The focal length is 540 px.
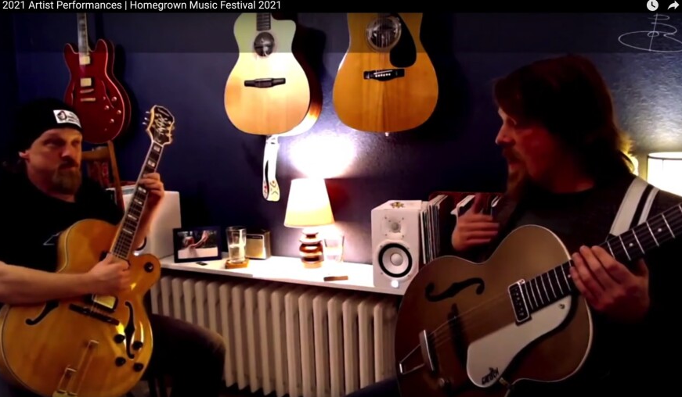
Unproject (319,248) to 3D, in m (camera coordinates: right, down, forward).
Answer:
(-0.09, 0.20, 2.13)

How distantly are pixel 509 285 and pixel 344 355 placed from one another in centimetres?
105

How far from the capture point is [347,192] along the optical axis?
7.06 feet

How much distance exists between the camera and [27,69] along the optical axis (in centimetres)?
274

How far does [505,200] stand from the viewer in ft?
4.36

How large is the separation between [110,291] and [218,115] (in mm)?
1019

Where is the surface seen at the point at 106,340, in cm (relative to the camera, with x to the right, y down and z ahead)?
(-68, 41, 155)

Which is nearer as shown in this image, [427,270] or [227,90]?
[427,270]

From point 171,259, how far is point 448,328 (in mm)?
1397

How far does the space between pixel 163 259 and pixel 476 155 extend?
4.50 ft

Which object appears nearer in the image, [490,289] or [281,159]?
[490,289]

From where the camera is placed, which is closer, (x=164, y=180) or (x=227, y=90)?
(x=227, y=90)

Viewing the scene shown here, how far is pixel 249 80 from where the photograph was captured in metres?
2.06

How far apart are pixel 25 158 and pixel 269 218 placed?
3.24 ft

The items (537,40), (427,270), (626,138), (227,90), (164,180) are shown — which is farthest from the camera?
(164,180)

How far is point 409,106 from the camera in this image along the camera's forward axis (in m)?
1.79

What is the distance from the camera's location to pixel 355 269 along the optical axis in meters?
2.09

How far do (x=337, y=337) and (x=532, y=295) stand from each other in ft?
3.49

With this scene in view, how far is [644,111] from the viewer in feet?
5.15

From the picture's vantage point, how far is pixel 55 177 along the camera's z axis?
5.35 feet

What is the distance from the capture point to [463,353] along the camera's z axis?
4.19 ft

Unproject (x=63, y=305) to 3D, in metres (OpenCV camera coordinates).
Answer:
(-0.78, 0.30, 1.51)

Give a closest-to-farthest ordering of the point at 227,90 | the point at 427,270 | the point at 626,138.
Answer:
the point at 626,138
the point at 427,270
the point at 227,90
